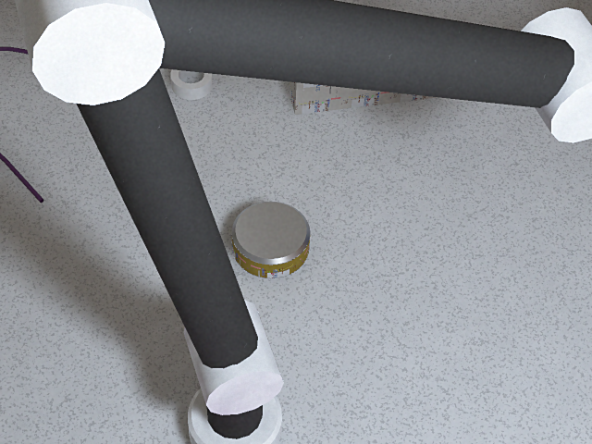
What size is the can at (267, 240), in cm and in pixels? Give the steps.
Physical span ~ 8.2 cm
Edges: (232, 240), (309, 240)
Apparent span = 309 - 232 = 77 px
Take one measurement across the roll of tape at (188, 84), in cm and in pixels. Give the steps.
Physical span ~ 4.9 cm
Edges: (171, 83), (211, 87)
Apparent span = sqrt((211 - 171)**2 + (87 - 83)**2) = 40 px
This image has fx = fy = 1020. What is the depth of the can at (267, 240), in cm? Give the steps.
Distance = focal length * physical span / apparent span = 1020 * 8.2 / 77 = 108.6 cm
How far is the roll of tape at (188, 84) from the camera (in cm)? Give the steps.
Distance = focal length * physical span / apparent span = 1020 * 4.9 / 40 = 125.0 cm
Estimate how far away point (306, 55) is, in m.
0.602
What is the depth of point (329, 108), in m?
1.257
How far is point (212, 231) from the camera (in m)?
0.710
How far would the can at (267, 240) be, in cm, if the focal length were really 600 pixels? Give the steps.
Distance = focal length * physical span / apparent span = 600 * 8.2 / 77 = 63.9 cm
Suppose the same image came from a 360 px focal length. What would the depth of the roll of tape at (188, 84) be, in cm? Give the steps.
Distance = focal length * physical span / apparent span = 360 * 4.9 / 40 = 44.1 cm
